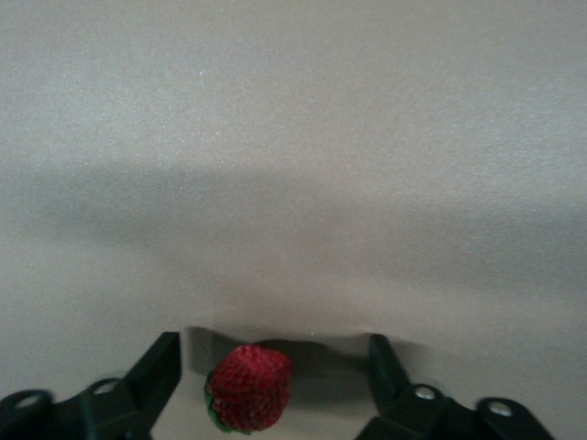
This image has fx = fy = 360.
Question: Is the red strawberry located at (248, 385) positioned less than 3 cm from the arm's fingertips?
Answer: no

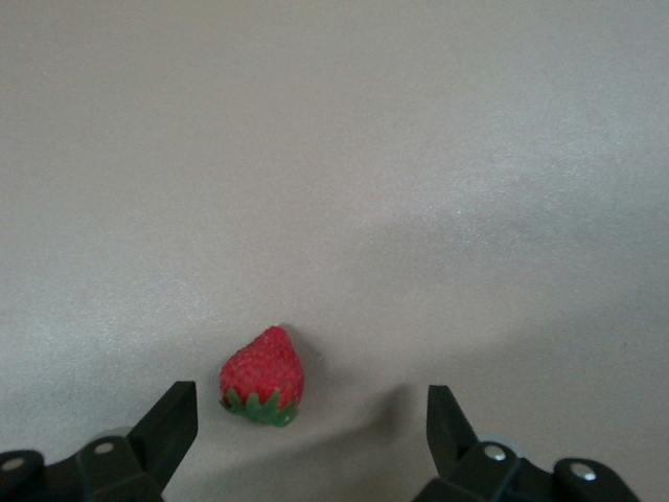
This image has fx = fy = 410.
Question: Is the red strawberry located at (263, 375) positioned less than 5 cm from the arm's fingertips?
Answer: yes

